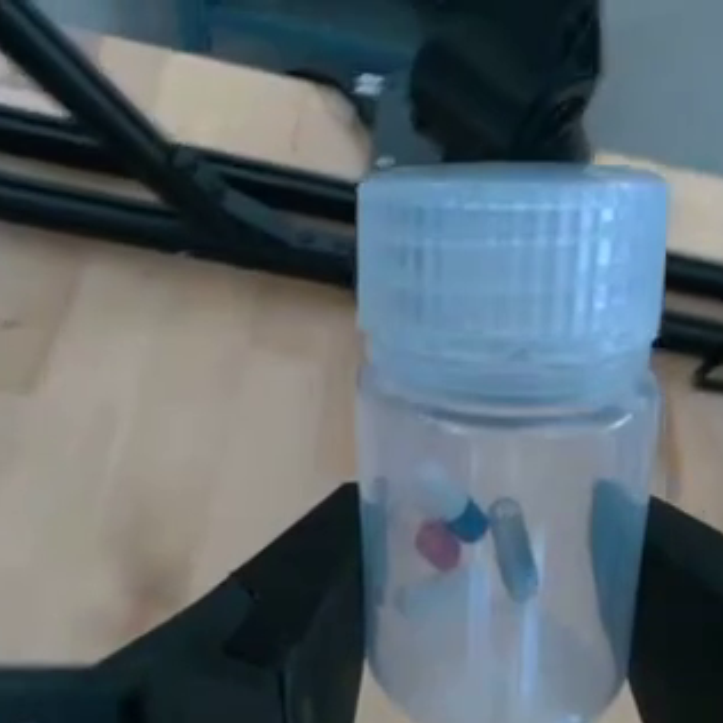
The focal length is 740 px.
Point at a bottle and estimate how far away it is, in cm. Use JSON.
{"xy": [509, 250], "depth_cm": 6.9}
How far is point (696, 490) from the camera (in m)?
0.421
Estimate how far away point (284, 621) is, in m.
0.069
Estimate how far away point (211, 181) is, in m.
0.400
